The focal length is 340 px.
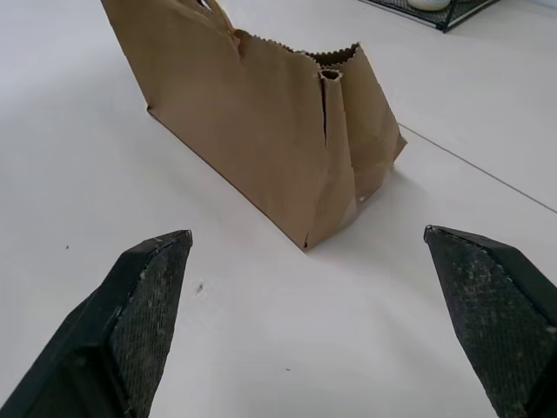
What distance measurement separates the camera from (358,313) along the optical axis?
19.6cm

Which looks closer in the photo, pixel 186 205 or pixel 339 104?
pixel 339 104

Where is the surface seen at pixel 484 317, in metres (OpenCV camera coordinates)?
(0.046, 0.024, 0.074)

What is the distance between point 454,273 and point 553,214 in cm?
23.2

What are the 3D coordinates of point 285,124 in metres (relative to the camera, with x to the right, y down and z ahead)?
(0.005, -0.041, 0.169)

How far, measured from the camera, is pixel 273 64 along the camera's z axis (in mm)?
151

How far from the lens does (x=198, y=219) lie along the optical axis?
0.246 m

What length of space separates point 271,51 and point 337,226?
11.5 cm

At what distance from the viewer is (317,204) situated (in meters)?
0.187

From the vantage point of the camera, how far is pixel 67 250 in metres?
0.227

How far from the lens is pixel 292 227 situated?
22.0 centimetres

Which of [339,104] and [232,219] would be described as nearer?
[339,104]

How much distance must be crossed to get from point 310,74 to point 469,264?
0.309ft

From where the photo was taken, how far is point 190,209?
0.253 metres

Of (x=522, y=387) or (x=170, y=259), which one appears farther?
(x=170, y=259)

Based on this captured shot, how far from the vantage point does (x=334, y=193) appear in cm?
18.3

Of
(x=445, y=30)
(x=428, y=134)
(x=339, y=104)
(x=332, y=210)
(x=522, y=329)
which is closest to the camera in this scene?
(x=522, y=329)

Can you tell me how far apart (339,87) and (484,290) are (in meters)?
0.092

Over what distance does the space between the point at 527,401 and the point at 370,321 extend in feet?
0.431

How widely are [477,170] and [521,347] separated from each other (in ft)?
0.837

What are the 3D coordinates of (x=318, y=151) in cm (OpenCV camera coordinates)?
(2.1, -2.6, 16.1)

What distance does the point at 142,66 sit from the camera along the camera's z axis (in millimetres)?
261

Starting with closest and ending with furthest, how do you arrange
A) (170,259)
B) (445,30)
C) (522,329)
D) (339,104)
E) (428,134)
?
1. (522,329)
2. (170,259)
3. (339,104)
4. (428,134)
5. (445,30)
